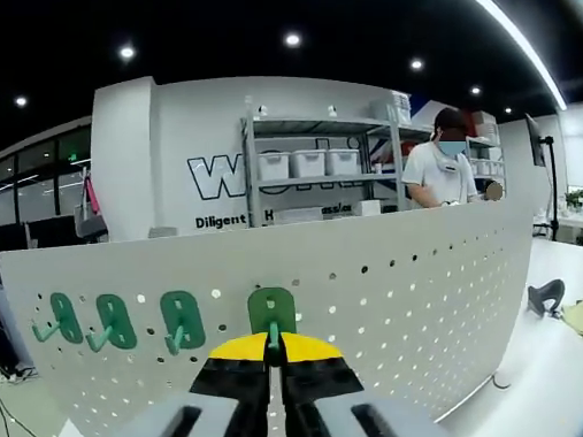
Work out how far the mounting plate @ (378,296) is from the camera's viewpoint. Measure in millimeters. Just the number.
174

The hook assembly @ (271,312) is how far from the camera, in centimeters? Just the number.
12.0

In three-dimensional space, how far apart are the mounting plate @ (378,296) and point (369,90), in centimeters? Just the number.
343.0

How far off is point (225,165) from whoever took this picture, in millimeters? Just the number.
2451

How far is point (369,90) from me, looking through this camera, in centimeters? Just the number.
289.5

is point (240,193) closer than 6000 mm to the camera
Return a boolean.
true

